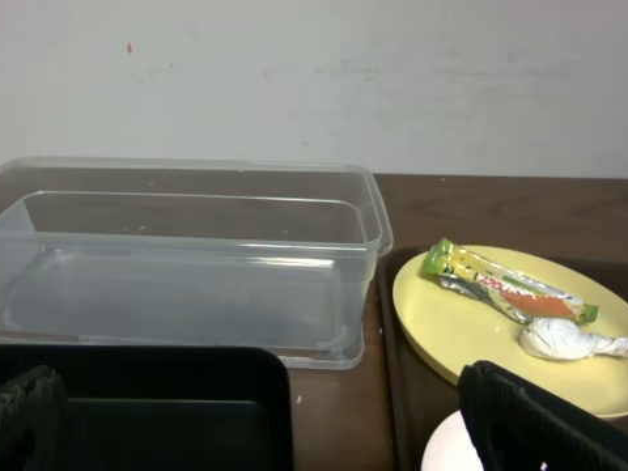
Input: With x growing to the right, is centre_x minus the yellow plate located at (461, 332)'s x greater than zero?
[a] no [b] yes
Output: a
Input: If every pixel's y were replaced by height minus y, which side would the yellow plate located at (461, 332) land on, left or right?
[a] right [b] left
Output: a
